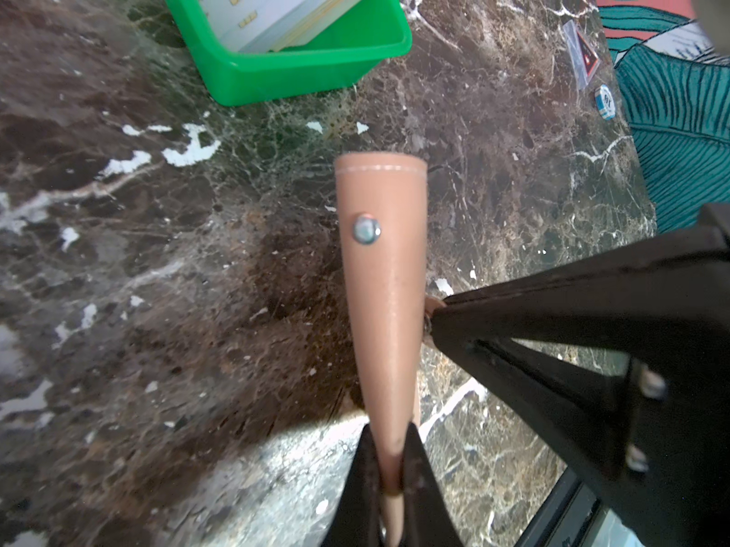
> would 250 millimetres of forward travel leave the gripper short of the green tray @ 368,37
True or false?
false
> In the wrist camera's image, what's the vertical gap between the green tray @ 368,37 and the gripper's pointing direction (mm)? Use a full sentence.
In the tool frame, the up-or-down offset from the tool line to the green tray @ 368,37 is 114 millimetres up.
> lateral delta fingertips to the green tray @ 368,37
I need it in mm. Use a full sentence.
The left/right displacement of the green tray @ 368,37 relative to the tool tip is 7 millimetres left.
